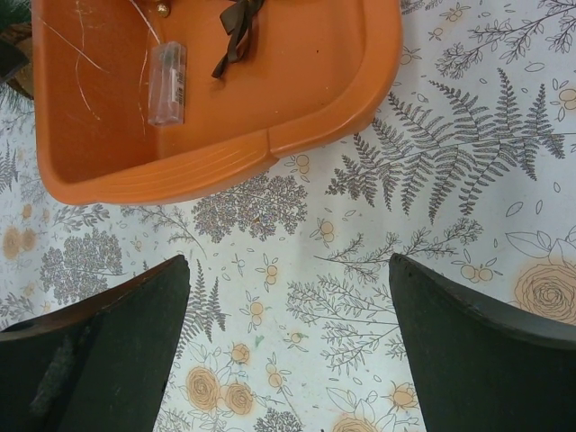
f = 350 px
Which way, right or left, would I slide the gripper in a photo edit to move it toward the gold ball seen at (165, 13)?

left

If a vertical line through the gripper splits the frame and I delete the piece lacking the gold ball, is it the right or left piece that gets deleted?

right

